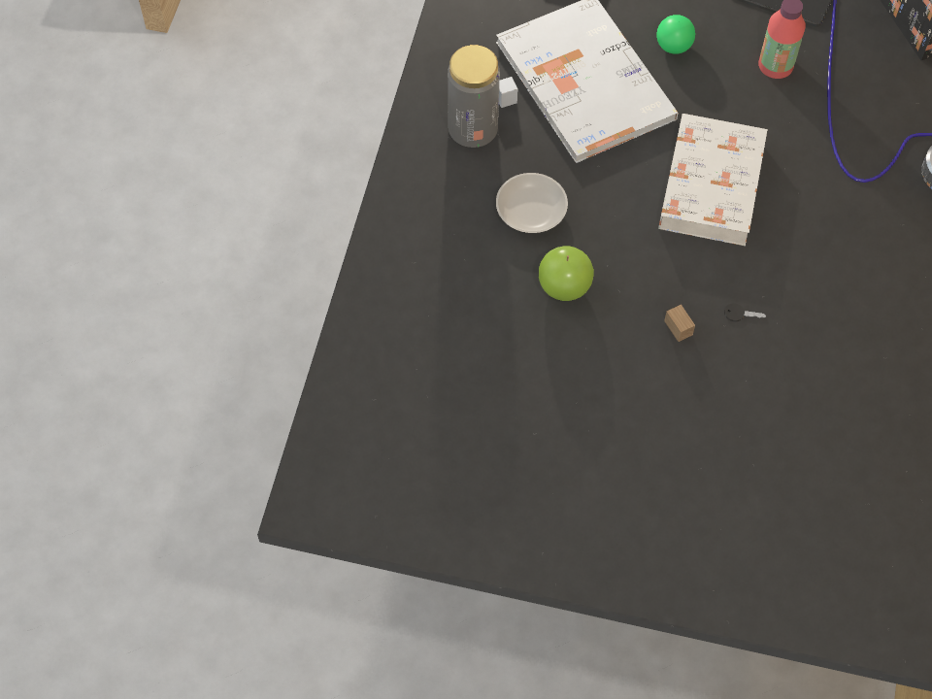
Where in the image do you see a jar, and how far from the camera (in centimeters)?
(473, 96), 222.1 centimeters

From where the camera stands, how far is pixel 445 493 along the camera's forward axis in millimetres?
2077

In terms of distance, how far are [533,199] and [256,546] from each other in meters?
0.89

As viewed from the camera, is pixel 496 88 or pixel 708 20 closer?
pixel 496 88

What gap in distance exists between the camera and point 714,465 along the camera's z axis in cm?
209.8

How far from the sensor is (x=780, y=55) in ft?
7.71

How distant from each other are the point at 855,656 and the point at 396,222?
0.85 meters

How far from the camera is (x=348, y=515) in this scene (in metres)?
2.06

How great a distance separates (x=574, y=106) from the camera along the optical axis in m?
2.35

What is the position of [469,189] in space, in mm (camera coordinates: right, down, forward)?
(5, -226, 2299)

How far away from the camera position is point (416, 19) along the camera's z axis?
3368 mm

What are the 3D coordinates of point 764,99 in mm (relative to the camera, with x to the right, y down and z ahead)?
(437, -366, 2376)

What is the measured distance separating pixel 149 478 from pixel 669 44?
1.20 m

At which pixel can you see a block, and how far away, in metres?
[508,92], 2.340 metres

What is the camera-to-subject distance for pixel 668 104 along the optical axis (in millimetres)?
2349

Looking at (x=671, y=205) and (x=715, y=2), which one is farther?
(x=715, y=2)

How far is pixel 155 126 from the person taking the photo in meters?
3.24

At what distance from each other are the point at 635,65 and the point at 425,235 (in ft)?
1.37

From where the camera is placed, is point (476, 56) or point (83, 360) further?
point (83, 360)
